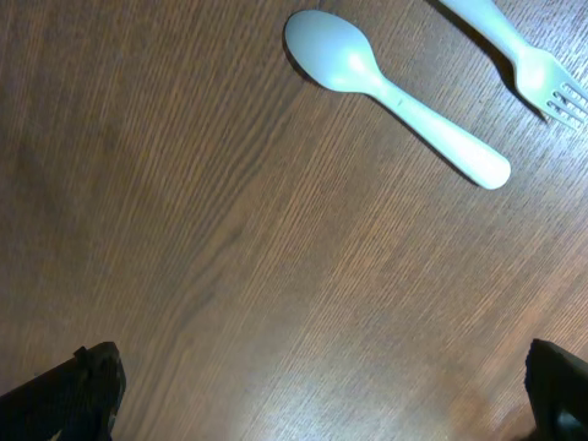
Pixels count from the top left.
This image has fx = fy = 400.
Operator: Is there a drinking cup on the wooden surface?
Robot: No, there is no drinking cup on the wooden surface.
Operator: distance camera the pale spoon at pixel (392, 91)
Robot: About 0.220 m from the camera.
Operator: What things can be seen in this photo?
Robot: A pale spoon, part of a pale fork, a brown wooden surface and two black gripper fingers are in view.
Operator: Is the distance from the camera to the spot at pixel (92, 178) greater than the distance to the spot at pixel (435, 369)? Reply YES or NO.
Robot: NO
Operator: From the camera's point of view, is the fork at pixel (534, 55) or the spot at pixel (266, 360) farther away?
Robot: That's the spot at pixel (266, 360).
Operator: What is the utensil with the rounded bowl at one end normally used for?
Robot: Scooping and eating food
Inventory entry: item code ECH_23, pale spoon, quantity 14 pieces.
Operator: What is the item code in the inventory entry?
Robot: ECH_23
